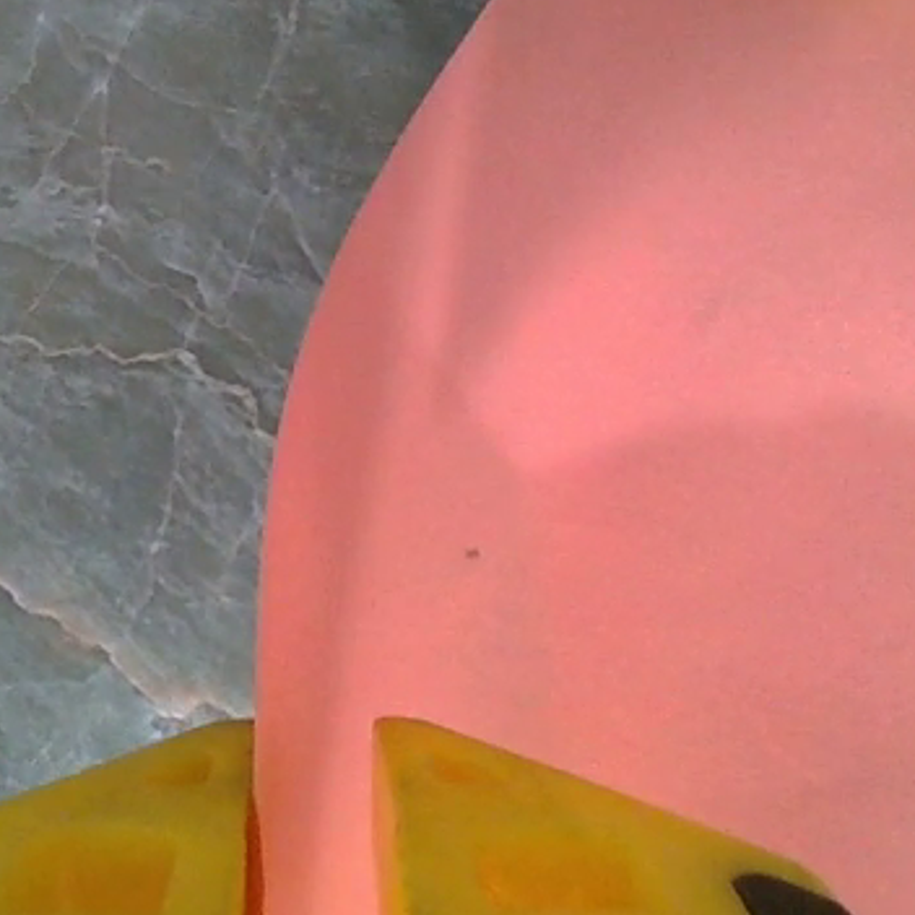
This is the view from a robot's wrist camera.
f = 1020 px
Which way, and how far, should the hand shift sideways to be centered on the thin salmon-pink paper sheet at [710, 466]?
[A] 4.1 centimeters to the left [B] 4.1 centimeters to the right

B

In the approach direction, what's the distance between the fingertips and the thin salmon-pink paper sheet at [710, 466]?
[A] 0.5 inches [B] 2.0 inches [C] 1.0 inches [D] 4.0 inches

C

